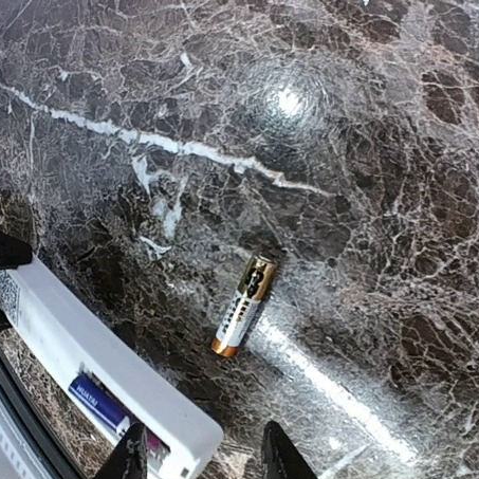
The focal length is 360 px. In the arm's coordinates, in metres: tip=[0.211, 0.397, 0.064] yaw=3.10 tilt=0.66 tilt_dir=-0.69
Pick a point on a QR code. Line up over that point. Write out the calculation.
QR code: at (6, 291)
Spot straight below the gripper: (273, 376)
Gap right in the picture: about -0.127 m
Gap up in the picture: about 0.029 m
Picture right, in the arm's axes = (cos(yaw), sin(yaw)) = (cos(3.10), sin(3.10)) = (-0.999, 0.042)
Picture up, in the arm's axes = (-sin(yaw), cos(yaw)) = (-0.042, -0.999)
Move = gap right * picture right + gap up * picture up = -0.127 * (-0.999, 0.042) + 0.029 * (-0.042, -0.999) = (0.126, -0.034) m
Target = tip + move = (0.211, 0.397) + (0.126, -0.034) = (0.337, 0.363) m
Distance to move = sqrt(0.126^2 + (-0.034)^2) = 0.131 m
Already lined up (within 0.02 m)? 0.131 >= 0.02, so no
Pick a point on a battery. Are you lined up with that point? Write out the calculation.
Battery: at (256, 280)
Spot straight below the gripper: (273, 376)
Gap right in the picture: about -0.004 m
Gap up in the picture: about 0.040 m
Picture right, in the arm's axes = (cos(yaw), sin(yaw)) = (cos(3.10), sin(3.10)) = (-0.999, 0.042)
Picture up, in the arm's axes = (-sin(yaw), cos(yaw)) = (-0.042, -0.999)
Move = gap right * picture right + gap up * picture up = -0.004 * (-0.999, 0.042) + 0.040 * (-0.042, -0.999) = (0.002, -0.040) m
Target = tip + move = (0.211, 0.397) + (0.002, -0.040) = (0.213, 0.357) m
Distance to move = sqrt(0.002^2 + (-0.040)^2) = 0.040 m
Lined up (within 0.02 m)? 0.040 >= 0.02, so no
